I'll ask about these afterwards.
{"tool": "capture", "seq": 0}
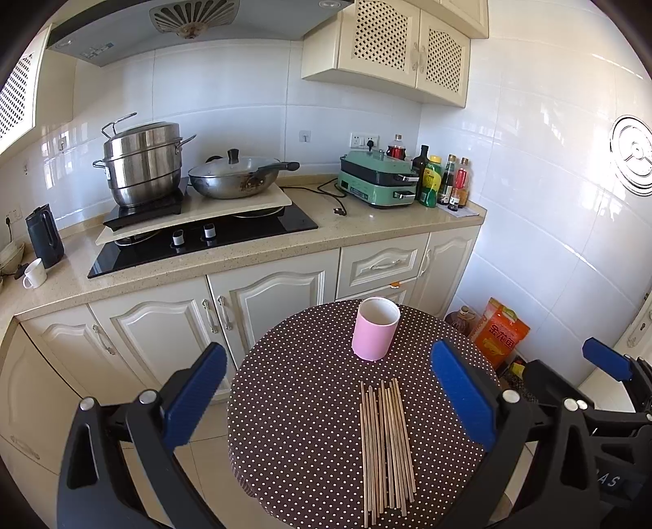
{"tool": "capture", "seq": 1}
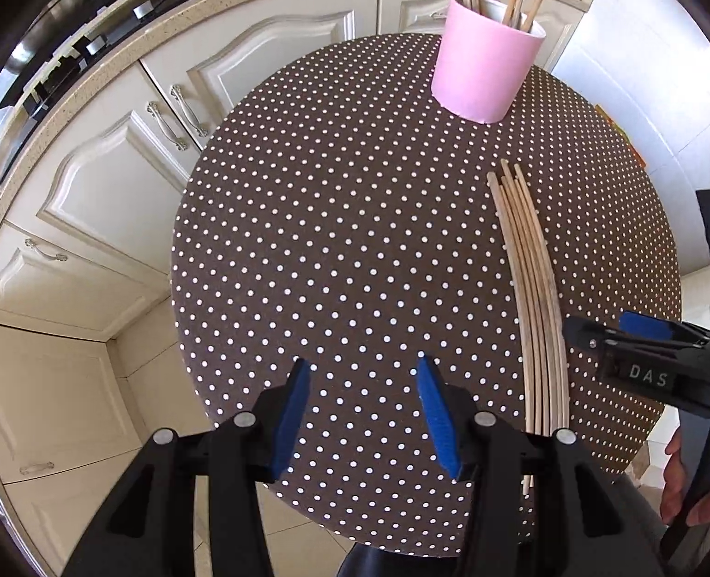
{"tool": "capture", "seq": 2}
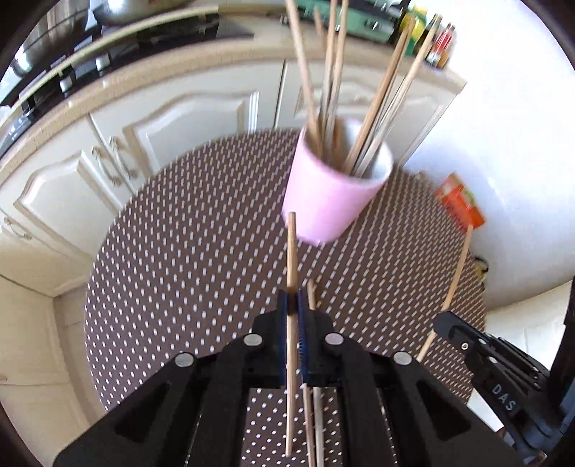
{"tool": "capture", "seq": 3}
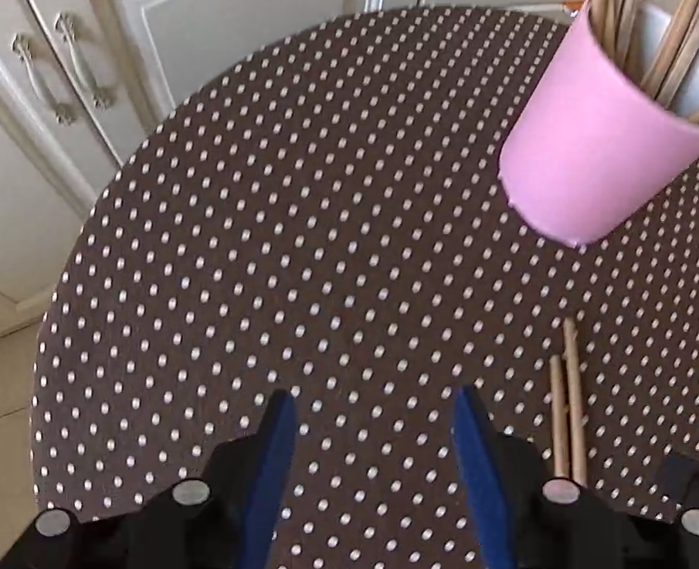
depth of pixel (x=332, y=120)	25.0 cm.
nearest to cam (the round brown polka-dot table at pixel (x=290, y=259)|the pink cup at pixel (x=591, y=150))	The pink cup.
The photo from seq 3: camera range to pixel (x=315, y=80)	25.9 cm.
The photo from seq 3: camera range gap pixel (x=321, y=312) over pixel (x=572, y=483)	14.0 cm.
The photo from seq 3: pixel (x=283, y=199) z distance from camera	23.3 cm.
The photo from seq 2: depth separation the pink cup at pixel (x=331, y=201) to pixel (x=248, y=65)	13.1 cm.
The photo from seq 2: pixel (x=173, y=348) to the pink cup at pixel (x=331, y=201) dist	19.7 cm.
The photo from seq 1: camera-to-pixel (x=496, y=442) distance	6.2 cm.
